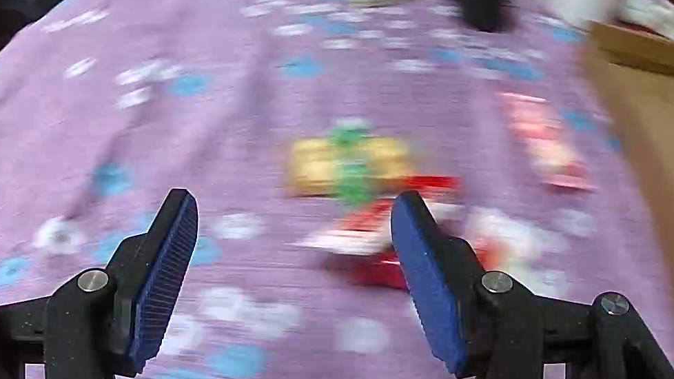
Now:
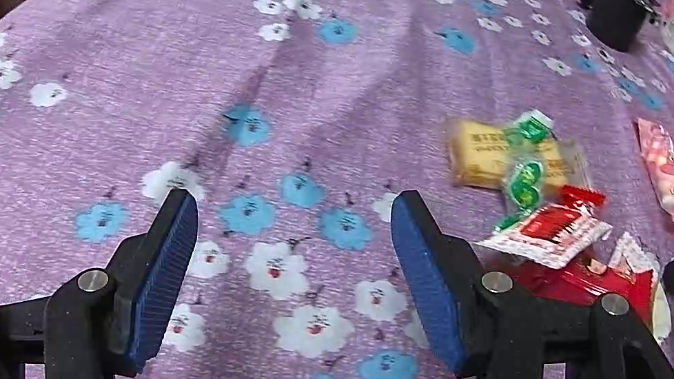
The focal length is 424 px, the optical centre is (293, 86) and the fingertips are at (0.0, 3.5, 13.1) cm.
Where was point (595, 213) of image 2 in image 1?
[447, 195]
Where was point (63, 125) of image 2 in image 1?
out of view
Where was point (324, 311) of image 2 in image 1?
[182, 317]
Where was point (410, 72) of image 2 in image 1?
[252, 107]
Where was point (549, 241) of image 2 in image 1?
[366, 233]
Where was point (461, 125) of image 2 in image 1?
[295, 143]
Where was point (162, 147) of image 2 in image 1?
[50, 207]
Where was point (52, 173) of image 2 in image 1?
out of view
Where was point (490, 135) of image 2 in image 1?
[319, 147]
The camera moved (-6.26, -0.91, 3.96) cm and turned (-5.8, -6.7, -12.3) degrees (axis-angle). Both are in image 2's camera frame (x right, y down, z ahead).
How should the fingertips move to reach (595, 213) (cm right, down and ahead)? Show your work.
In image 1: (447, 195)
Lens distortion: too large to triangulate
Estimated depth ≈ 17.4 cm
Right of the camera ≈ 15.9 cm
Down from the camera ≈ 6.7 cm
Offset = (right, down, depth) - fingertips = (15.9, 6.7, 17.4) - (0.0, 3.5, 13.1) = (15.9, 3.2, 4.3) cm
If I closed now, would that point be between the fingertips? no
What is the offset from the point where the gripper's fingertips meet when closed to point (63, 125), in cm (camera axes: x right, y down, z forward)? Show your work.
In image 1: out of view, so can't triangulate
Estimated depth ≈ 18.4 cm
Right of the camera ≈ -11.2 cm
Down from the camera ≈ 1.9 cm
Offset = (right, down, depth) - fingertips = (-11.2, 1.9, 18.4) - (0.0, 3.5, 13.1) = (-11.2, -1.6, 5.3) cm
If I closed now, would that point be between the fingertips? no
